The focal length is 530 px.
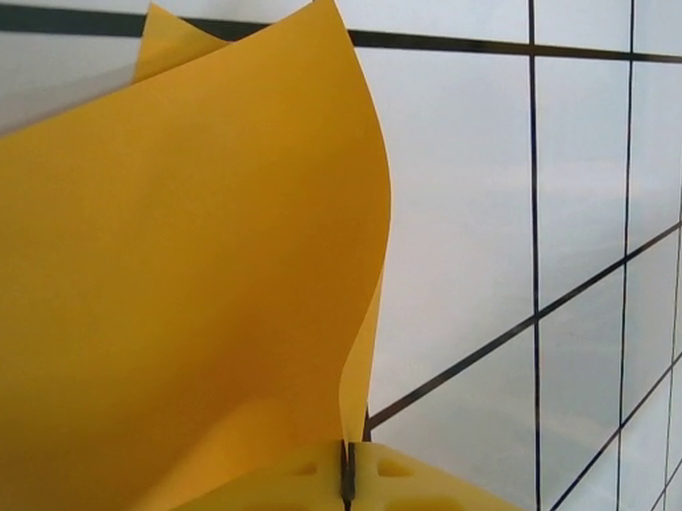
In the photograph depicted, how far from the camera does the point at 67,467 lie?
0.287ft

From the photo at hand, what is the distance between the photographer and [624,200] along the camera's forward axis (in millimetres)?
265

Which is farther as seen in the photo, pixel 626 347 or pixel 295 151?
pixel 626 347

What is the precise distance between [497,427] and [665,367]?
22.4cm

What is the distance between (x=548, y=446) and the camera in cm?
22.9

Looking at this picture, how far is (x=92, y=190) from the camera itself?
86mm

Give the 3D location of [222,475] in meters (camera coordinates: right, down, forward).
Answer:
(-0.025, 0.046, 0.107)

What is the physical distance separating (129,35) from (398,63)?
71 millimetres

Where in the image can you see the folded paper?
(145, 301)

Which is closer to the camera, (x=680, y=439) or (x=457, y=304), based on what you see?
(x=457, y=304)

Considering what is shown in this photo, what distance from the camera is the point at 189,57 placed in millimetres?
99

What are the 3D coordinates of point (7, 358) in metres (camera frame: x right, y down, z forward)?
(-0.051, 0.016, 0.080)

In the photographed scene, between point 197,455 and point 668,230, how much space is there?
12.77 inches

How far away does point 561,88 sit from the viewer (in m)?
0.206

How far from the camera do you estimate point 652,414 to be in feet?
1.112

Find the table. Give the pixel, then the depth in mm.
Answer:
[489,221], 178 mm

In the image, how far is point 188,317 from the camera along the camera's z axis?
100 millimetres

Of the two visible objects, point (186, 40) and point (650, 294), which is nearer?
point (186, 40)

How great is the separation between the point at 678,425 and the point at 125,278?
44.2 centimetres
